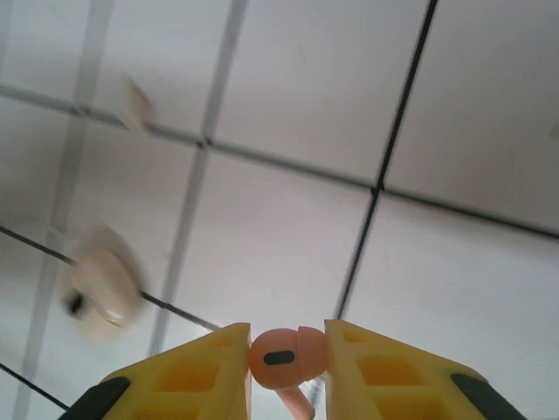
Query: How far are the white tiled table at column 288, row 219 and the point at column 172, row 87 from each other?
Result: about 10.6cm
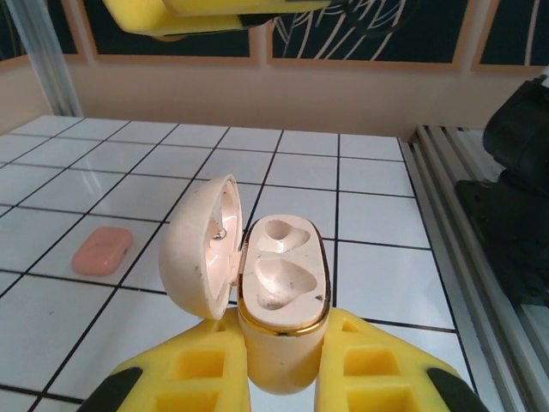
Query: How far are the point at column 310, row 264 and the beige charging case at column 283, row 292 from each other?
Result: about 1.0cm
